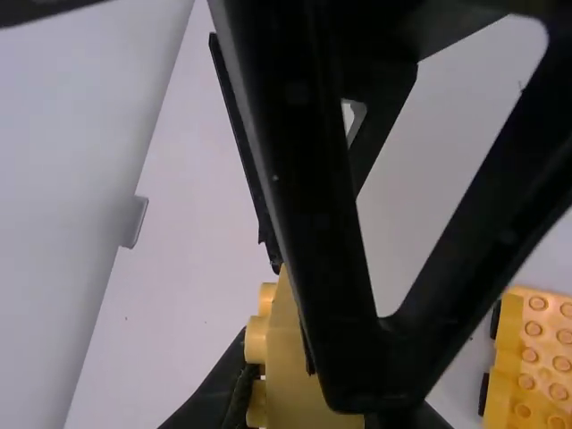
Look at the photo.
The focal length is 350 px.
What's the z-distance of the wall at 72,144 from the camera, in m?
~0.395 m.
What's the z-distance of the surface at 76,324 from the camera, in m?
~0.429 m.
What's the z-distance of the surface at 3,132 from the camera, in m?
~0.337 m.
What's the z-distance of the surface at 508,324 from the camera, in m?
~0.214 m.
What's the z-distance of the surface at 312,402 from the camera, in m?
~0.060 m.
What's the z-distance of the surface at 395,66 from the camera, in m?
~0.101 m.
